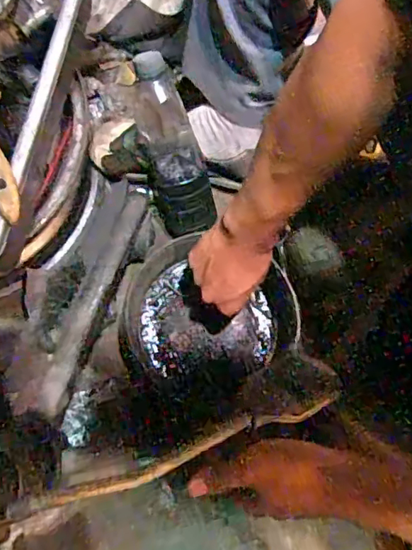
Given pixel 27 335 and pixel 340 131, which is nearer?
pixel 340 131

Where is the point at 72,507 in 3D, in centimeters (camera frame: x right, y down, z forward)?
(-14.5, 24.1, 59.9)

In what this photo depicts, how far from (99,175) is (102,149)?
0.037m

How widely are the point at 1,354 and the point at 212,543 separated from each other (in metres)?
0.318

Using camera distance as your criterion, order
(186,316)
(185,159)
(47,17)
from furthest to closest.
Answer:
1. (186,316)
2. (185,159)
3. (47,17)

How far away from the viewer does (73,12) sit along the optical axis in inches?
17.67

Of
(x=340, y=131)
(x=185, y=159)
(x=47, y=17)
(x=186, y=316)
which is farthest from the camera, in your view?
(x=186, y=316)

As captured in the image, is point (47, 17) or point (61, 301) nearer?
point (47, 17)

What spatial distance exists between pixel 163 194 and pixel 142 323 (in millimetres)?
162

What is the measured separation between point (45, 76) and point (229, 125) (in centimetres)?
25.1

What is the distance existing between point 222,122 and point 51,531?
0.491 metres

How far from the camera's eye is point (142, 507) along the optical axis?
0.620m

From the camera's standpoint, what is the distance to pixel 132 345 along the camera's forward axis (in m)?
0.652

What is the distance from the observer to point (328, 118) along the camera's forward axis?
1.241 feet

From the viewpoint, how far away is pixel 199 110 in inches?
24.57

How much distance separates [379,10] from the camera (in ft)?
1.047

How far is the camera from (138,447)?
615mm

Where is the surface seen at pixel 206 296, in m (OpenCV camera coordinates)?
(-0.001, 0.017, 0.571)

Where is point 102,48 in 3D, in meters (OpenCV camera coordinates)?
(-0.152, -0.335, 0.715)

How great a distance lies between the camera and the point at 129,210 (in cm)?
62.2

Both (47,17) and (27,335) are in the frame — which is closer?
(47,17)

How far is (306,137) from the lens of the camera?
396mm

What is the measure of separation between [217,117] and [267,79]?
0.096 meters
